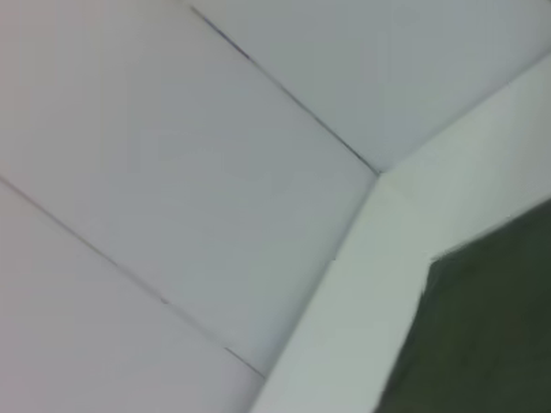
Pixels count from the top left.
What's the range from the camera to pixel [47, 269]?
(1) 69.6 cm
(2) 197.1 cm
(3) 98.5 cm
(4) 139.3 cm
(3)
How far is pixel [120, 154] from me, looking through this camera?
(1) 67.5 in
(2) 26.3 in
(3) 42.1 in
(3)
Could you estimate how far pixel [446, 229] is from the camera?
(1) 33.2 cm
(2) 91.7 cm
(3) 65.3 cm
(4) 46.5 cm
(2)
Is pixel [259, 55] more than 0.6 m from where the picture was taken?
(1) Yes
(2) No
(1)
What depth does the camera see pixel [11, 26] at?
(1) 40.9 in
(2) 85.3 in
(1)
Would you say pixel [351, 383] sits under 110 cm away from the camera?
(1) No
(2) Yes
(2)
